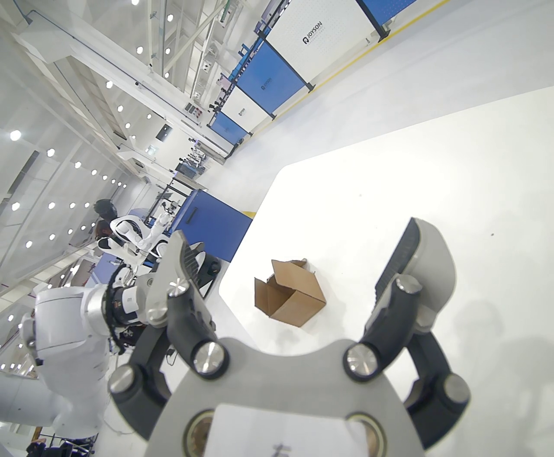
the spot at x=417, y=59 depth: 177.0 centimetres
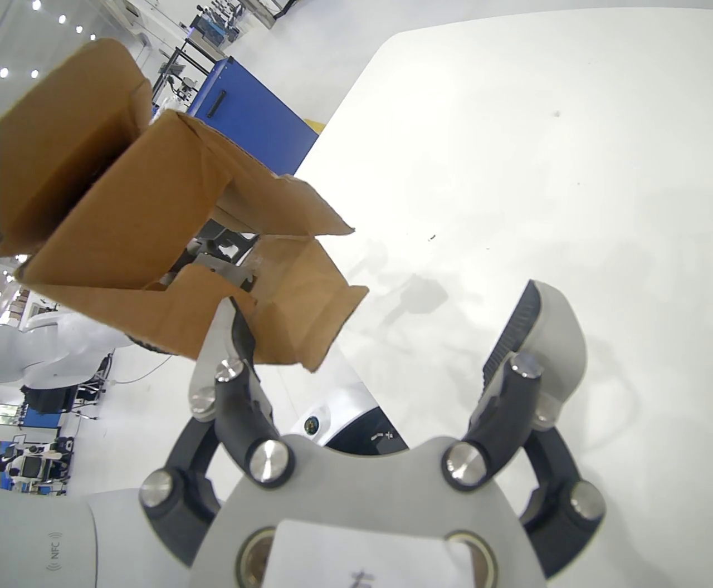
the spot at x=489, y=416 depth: 6.9 centimetres
